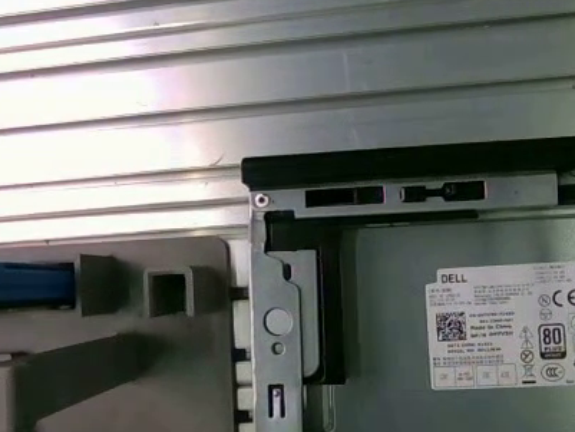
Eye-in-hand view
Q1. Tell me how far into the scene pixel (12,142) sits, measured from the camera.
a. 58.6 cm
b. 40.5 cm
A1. b. 40.5 cm

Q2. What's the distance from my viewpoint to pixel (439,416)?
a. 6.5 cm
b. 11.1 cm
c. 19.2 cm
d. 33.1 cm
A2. c. 19.2 cm

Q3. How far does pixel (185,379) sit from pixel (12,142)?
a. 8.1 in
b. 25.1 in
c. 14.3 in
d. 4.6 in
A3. a. 8.1 in

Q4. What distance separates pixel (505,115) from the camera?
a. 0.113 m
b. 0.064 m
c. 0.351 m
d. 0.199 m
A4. c. 0.351 m

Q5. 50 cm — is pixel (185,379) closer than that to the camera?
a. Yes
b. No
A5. a. Yes

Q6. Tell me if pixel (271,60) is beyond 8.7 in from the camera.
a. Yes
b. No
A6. a. Yes

